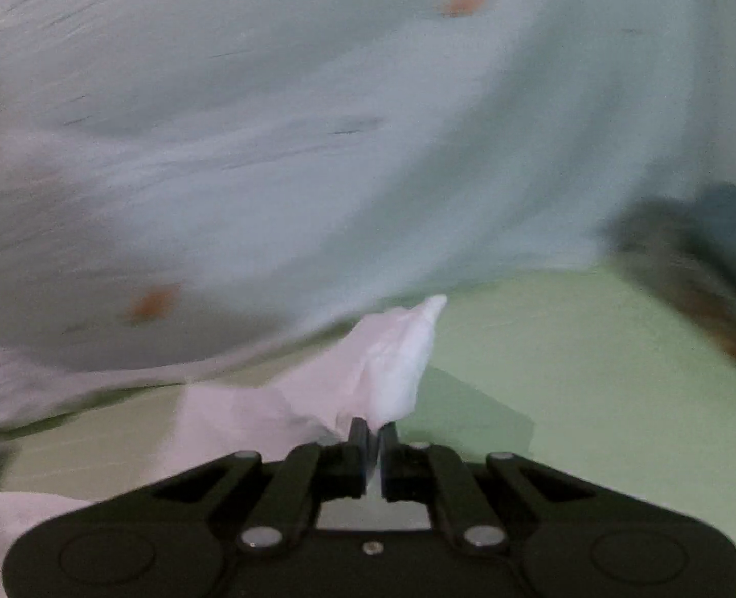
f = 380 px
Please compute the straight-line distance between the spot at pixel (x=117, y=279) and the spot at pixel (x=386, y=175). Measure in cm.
About 34.7 centimeters, straight-line.
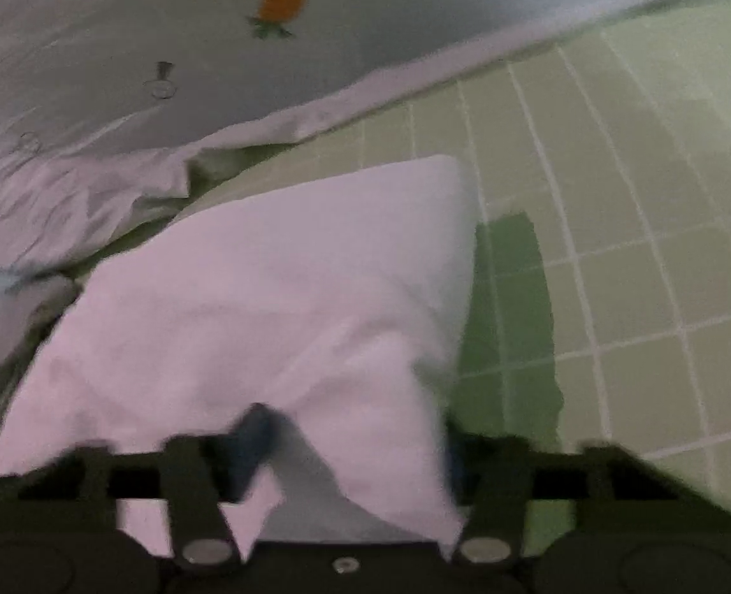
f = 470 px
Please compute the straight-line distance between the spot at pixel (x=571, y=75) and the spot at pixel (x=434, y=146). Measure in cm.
About 11.0 centimeters, straight-line.
